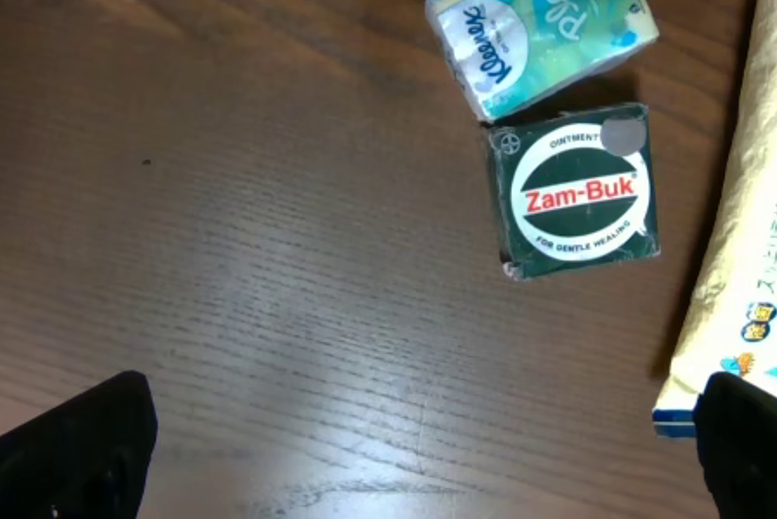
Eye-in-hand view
fingertips to the green packet at (541, 18), forward component along the approach axis only? Give it in millimetres. A rough figure will do.
Answer: 142mm.
What is the lateral distance, with direction, from the gripper tips to the green packet at (541, 18)? Give it in millimetres. A rough figure will do.
Answer: 44mm to the right.
Teleop check: in the wrist view, should I jog up or down to line up with the green packet at (541, 18), and how far? Give it in millimetres. A rough figure will do.
Answer: 44mm up.
